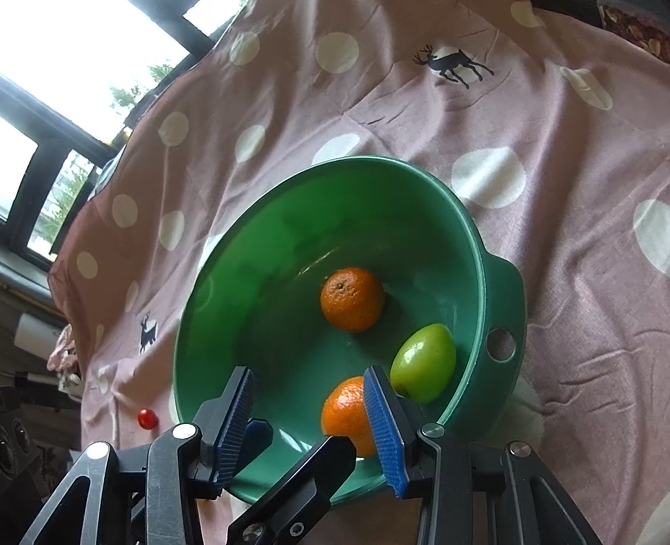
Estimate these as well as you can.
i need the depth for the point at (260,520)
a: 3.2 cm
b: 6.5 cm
b: 6.5 cm

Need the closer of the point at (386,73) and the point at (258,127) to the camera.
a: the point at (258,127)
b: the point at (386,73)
b: the point at (386,73)

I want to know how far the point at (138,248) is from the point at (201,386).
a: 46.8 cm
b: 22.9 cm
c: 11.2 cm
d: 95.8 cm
a: 46.8 cm

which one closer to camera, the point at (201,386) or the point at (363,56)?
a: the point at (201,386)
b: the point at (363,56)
a: the point at (201,386)

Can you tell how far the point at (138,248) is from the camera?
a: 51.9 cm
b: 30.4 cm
a: 51.9 cm

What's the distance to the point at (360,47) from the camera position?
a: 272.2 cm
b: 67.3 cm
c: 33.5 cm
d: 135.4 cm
c: 33.5 cm

